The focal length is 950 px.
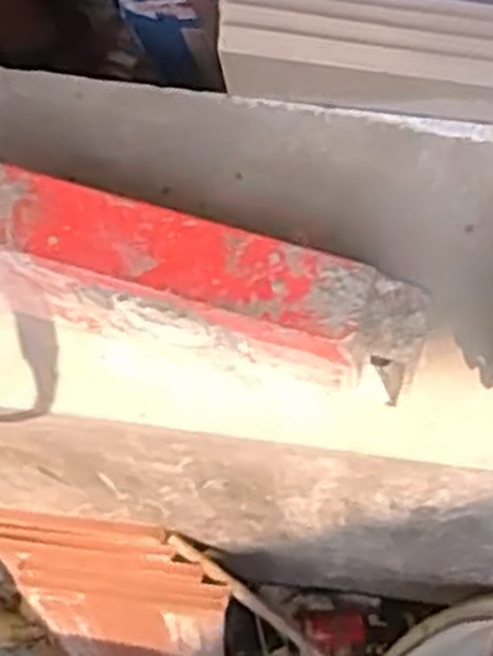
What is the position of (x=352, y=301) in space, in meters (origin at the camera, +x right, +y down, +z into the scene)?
(0.028, -0.007, 0.243)

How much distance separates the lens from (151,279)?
250 mm

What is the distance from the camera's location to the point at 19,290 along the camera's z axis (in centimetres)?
28.9

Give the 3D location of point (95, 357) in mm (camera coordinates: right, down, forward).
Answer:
(-45, 8, 301)

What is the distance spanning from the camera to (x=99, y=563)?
537mm

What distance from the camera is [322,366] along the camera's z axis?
0.870 ft

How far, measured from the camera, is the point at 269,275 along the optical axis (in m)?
0.249

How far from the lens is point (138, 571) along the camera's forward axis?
1.764 ft

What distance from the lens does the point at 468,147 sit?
1.035 ft

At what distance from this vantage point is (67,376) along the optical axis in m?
0.300

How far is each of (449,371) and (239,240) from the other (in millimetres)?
84

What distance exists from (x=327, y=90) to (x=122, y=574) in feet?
1.037

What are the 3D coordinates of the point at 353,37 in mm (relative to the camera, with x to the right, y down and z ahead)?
(32, -85, 271)

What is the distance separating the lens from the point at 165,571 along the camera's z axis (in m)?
0.539

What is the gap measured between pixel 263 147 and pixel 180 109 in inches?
1.28
